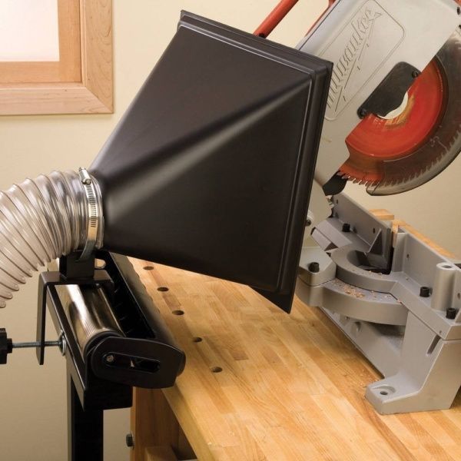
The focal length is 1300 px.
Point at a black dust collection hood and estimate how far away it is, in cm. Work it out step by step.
Location: (217, 157)
Opposite edges: (194, 270), (244, 33)
Size in pixels = √((244 − 194)² + (270 − 33)²) = 242 px
Real size ≈ 30.2 cm
Distance from the camera = focal length × real size / size in pixels = 1300 × 30.2 / 242 = 162.2 cm
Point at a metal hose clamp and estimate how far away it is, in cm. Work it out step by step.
Location: (91, 212)
Opposite edges: (84, 168), (91, 253)
Size in pixels = √((91 − 84)² + (253 − 168)²) = 85 px
Real size ≈ 10.6 cm
Distance from the camera = focal length × real size / size in pixels = 1300 × 10.6 / 85 = 162.1 cm
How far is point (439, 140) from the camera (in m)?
1.81
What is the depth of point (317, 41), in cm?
168.5
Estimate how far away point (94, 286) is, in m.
1.75
